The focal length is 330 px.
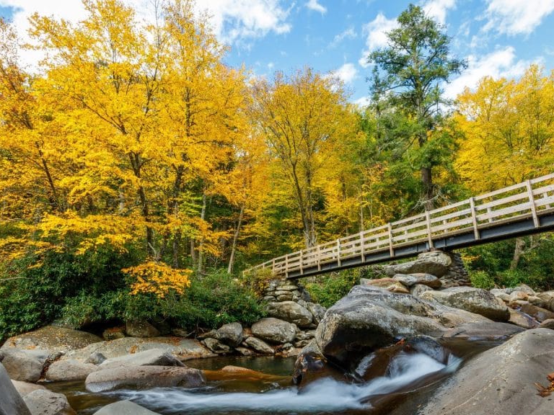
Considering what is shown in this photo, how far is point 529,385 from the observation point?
2674mm

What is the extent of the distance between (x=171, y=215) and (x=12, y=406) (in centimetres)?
773

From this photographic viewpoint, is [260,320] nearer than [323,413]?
No

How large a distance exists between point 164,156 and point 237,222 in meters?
14.4

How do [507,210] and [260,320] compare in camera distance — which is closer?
[507,210]

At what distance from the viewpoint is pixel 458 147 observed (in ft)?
57.8

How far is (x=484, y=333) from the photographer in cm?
560

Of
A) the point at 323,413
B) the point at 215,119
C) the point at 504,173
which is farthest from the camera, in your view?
the point at 504,173

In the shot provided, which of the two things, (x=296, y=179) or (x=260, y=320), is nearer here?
(x=260, y=320)

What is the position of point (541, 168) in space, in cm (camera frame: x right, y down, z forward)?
(1287, -191, 1505)

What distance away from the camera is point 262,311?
13.1 metres

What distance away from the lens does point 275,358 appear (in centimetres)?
1000

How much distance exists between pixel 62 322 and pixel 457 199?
19.1m

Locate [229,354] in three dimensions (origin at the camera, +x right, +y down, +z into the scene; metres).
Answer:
(-1.52, 4.79, 10.73)

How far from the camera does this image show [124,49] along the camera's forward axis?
10.0 metres

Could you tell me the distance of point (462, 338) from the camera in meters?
5.32

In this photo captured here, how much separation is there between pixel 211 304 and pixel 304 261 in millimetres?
5327

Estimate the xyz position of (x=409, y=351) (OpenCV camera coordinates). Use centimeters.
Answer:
(199, 217, 477)

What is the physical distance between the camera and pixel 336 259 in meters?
14.8

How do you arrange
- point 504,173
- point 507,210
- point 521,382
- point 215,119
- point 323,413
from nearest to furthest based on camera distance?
point 521,382 → point 323,413 → point 507,210 → point 215,119 → point 504,173

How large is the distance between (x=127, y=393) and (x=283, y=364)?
167 inches

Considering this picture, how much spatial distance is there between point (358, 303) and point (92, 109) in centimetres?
875

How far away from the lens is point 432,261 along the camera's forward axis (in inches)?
508
